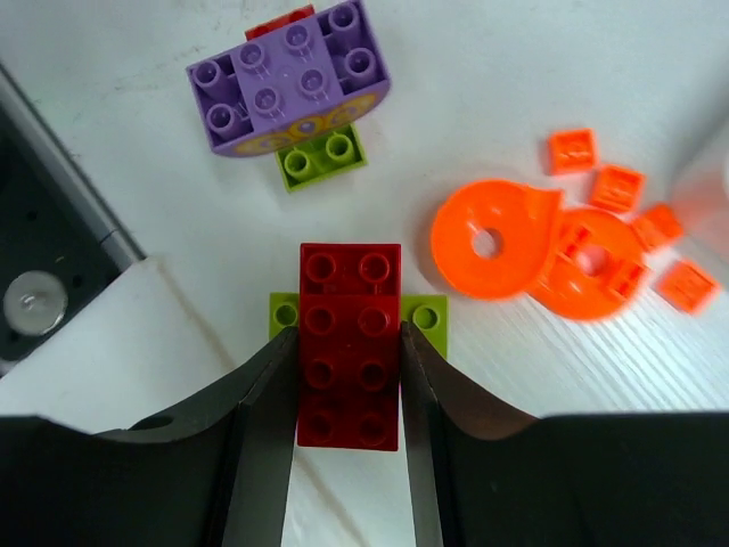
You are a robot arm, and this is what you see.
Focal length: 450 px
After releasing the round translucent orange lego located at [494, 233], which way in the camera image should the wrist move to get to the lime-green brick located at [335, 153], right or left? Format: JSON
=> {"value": "left"}
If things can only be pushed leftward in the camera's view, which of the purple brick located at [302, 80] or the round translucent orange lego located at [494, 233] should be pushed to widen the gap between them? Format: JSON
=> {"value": "the purple brick"}
